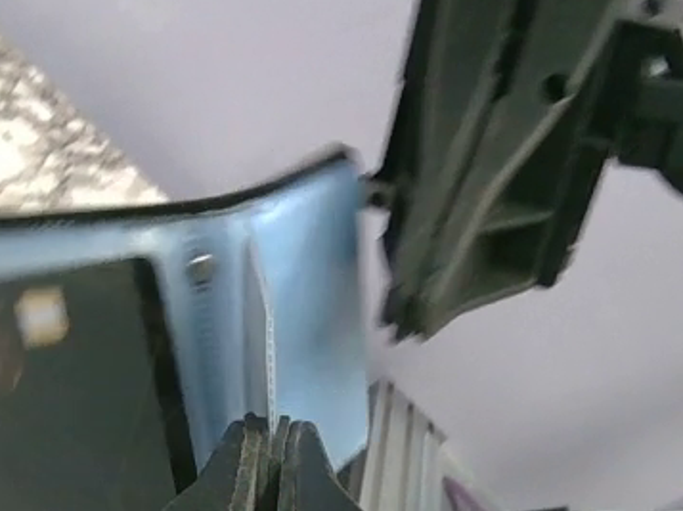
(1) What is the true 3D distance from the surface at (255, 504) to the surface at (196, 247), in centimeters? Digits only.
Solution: 8.8
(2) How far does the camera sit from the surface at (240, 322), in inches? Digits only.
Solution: 7.1
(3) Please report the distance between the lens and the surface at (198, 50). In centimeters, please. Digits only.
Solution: 61.4
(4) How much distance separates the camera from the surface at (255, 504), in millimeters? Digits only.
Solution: 95
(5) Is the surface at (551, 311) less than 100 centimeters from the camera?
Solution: yes
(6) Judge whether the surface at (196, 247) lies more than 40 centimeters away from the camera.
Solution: no
